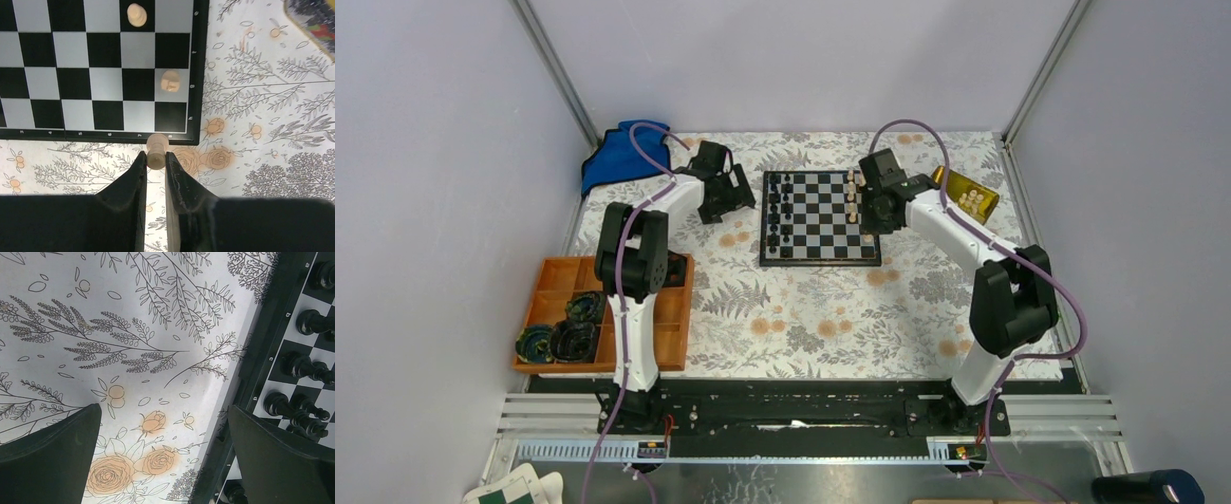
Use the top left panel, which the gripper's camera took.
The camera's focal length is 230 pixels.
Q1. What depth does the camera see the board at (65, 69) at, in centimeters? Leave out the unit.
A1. 21.5

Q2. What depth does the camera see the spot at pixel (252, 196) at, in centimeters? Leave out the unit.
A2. 27.4

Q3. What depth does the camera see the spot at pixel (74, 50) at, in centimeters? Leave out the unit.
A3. 20.8

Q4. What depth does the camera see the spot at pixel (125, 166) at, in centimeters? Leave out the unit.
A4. 26.4

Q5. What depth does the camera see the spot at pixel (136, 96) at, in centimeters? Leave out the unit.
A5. 22.2

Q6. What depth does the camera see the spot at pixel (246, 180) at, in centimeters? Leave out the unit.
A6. 26.8

